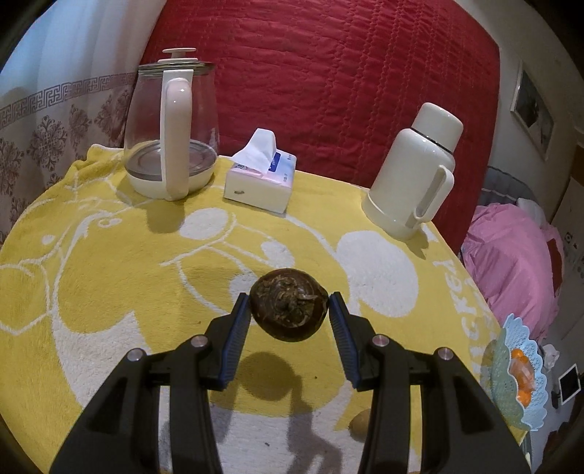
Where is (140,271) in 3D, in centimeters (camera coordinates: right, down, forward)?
(-14.6, 3.0, 18.3)

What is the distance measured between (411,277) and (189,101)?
0.356 metres

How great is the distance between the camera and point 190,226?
0.249m

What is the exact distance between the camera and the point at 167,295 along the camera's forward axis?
17.8 centimetres

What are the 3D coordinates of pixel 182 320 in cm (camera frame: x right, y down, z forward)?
(-9.1, 6.7, 16.7)

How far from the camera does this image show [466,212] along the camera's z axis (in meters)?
0.940

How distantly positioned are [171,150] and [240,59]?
685 millimetres

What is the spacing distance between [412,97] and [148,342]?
1.087m

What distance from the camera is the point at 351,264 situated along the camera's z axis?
0.919ft

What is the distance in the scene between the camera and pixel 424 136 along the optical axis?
0.943 ft

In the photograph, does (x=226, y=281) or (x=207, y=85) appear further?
(x=207, y=85)

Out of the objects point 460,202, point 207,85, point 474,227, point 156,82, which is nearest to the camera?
point 156,82

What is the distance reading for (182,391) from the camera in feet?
0.168

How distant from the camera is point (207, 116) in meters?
0.267

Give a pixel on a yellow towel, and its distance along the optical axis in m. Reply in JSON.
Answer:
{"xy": [109, 225], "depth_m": 0.203}

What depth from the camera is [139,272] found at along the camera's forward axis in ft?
0.597

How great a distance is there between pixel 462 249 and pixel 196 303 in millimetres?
1453

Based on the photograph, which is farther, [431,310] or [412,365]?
[431,310]
